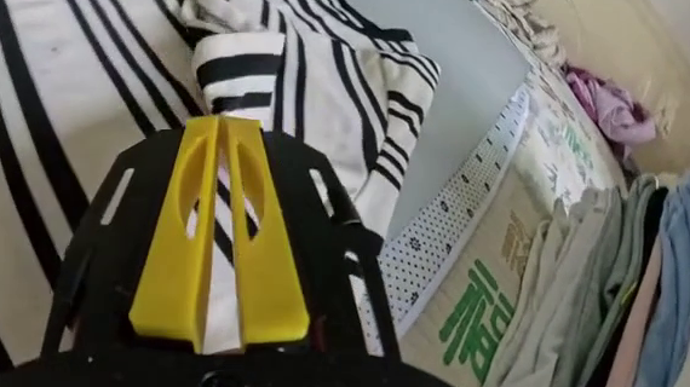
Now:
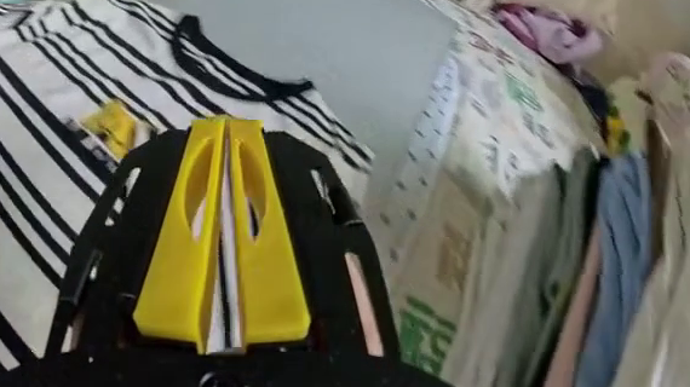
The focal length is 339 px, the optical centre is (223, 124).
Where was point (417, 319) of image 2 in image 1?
[483, 286]
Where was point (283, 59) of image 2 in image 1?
[382, 15]
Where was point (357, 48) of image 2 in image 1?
[446, 38]
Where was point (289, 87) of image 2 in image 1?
[390, 33]
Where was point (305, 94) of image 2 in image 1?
[405, 44]
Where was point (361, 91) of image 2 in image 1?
[448, 69]
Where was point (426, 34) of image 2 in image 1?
[505, 58]
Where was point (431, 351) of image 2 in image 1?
[490, 326]
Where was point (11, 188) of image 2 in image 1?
[103, 3]
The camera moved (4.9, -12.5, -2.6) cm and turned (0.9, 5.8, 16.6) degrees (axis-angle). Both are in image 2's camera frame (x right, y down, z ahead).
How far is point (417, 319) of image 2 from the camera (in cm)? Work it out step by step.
Same point in image 1: (483, 286)
Lens distortion: too large to triangulate
Depth ≈ 29.8 cm
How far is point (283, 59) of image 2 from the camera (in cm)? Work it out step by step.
Same point in image 1: (382, 15)
Lens distortion: too large to triangulate
Depth ≈ 56.5 cm
